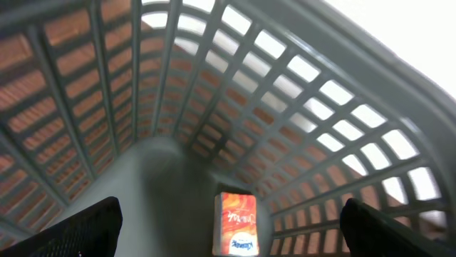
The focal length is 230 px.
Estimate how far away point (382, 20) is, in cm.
30.7
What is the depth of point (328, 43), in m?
0.18
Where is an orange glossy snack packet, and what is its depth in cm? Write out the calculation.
Location: (235, 224)
Opposite edges: (215, 223), (256, 225)
Apparent size = sqrt((256 - 215)^2 + (225 - 223)^2) = 41 px
Physical size: about 5.2 cm
Distance from the camera = focal length * physical size / apparent size = 230 * 5.2 / 41 = 29.2 cm
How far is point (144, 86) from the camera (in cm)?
22.8
